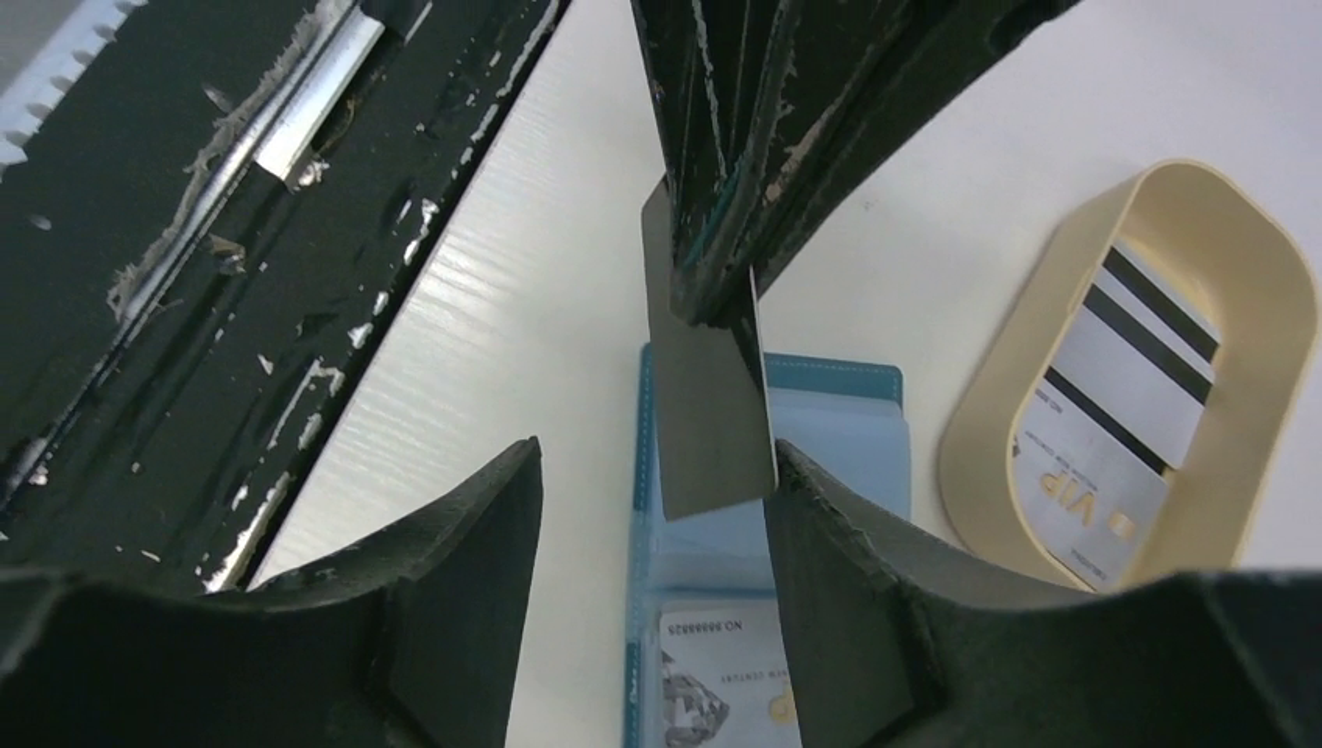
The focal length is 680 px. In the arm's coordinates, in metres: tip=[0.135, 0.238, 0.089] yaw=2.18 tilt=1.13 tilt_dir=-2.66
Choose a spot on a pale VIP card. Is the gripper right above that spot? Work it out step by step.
Pale VIP card: at (727, 697)
Going straight down, the gripper lands at: (585, 478)
Gap right in the image: about 0.045 m
Gap up in the image: about -0.069 m
Image right, in the arm's axes = (cos(yaw), sin(yaw)) = (cos(2.18), sin(2.18)) = (-0.572, 0.820)
Image up, in the arm's axes = (-sin(yaw), cos(yaw)) = (-0.820, -0.572)
Move = gap right * image right + gap up * image up = 0.045 * (-0.572, 0.820) + (-0.069) * (-0.820, -0.572) = (0.031, 0.076) m
Target = tip + move = (0.135, 0.238) + (0.031, 0.076) = (0.166, 0.314) m
Distance to move = sqrt(0.031^2 + 0.076^2) = 0.082 m
Lined up (within 0.02 m)? 0.082 >= 0.02, so no
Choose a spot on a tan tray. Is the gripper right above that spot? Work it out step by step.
Tan tray: at (1177, 211)
Going straight down, the gripper lands at: (585, 478)
Gap right in the image: about 0.251 m
Gap up in the image: about 0.119 m
Image right, in the arm's axes = (cos(yaw), sin(yaw)) = (cos(2.18), sin(2.18)) = (-0.572, 0.820)
Image up, in the arm's axes = (-sin(yaw), cos(yaw)) = (-0.820, -0.572)
Move = gap right * image right + gap up * image up = 0.251 * (-0.572, 0.820) + 0.119 * (-0.820, -0.572) = (-0.241, 0.138) m
Target = tip + move = (0.135, 0.238) + (-0.241, 0.138) = (-0.106, 0.376) m
Distance to move = sqrt((-0.241)^2 + 0.138^2) = 0.278 m
Lined up (within 0.02 m)? 0.278 >= 0.02, so no
